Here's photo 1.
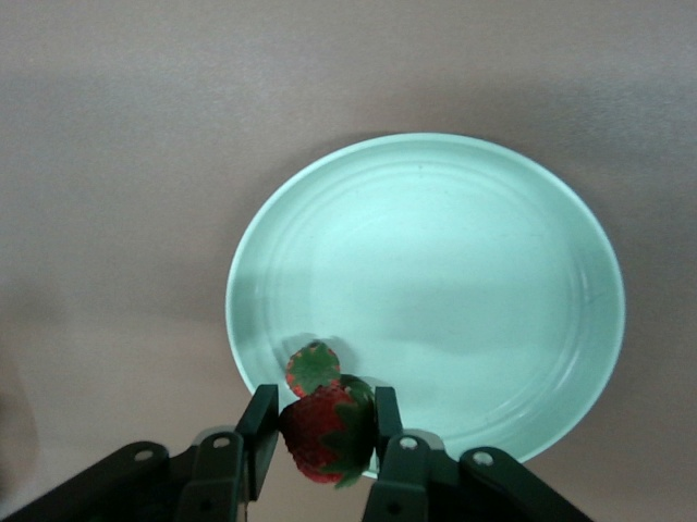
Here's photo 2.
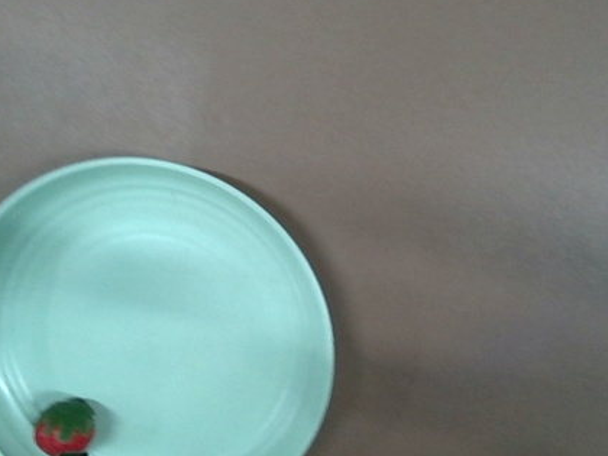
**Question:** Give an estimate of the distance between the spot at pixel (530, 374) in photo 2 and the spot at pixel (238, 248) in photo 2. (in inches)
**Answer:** 6.9

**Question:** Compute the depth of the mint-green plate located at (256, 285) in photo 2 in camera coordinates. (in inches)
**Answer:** 11.5

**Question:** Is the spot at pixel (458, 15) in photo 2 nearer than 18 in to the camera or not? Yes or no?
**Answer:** Yes.

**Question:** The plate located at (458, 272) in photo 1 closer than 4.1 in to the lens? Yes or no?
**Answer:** No.

